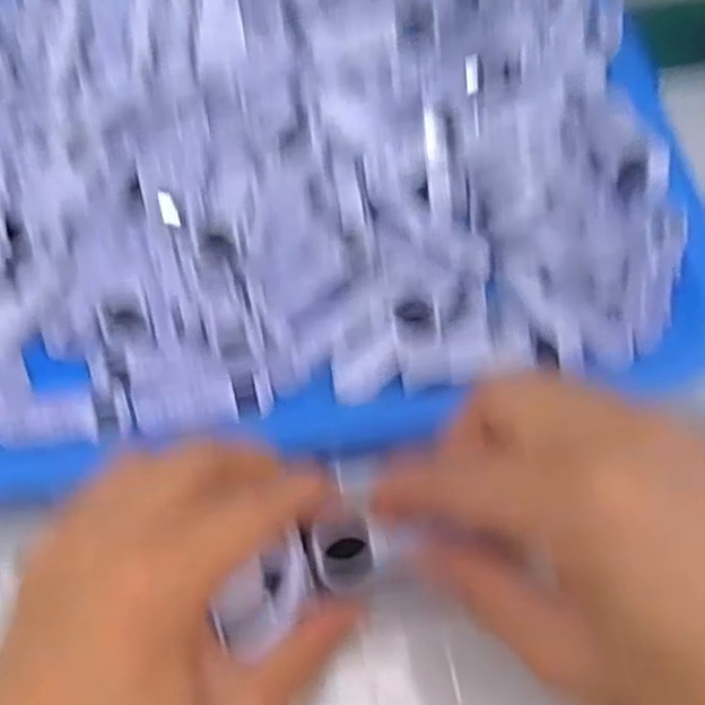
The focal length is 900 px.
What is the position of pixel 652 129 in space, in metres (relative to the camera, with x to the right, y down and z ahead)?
(0.115, -0.086, 0.375)

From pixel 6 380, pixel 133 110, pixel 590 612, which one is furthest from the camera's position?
pixel 133 110

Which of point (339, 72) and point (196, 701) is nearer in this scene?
point (196, 701)

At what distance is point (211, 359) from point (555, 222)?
0.461 feet

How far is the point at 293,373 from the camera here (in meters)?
0.335

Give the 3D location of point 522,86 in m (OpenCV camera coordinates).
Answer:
(0.066, -0.104, 0.376)

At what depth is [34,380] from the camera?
331mm

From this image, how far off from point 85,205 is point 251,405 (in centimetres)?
10.1

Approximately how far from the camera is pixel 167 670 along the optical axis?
0.703 feet

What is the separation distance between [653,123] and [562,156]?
0.039 metres

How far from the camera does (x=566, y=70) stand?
377 mm

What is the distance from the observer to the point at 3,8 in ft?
1.242

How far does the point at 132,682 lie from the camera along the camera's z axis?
210mm

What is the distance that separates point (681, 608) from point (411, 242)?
0.191 metres

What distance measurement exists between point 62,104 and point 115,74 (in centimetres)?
2.6

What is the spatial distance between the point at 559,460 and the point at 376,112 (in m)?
0.196

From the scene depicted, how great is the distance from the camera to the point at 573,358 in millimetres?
341

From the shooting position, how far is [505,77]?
1.248ft

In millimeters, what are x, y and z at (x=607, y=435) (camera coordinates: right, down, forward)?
(59, 20, 218)

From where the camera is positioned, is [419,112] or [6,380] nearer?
[6,380]

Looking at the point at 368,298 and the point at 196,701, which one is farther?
the point at 368,298

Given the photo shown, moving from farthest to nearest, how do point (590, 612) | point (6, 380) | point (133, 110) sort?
point (133, 110) > point (6, 380) > point (590, 612)

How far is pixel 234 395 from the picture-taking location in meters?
0.337
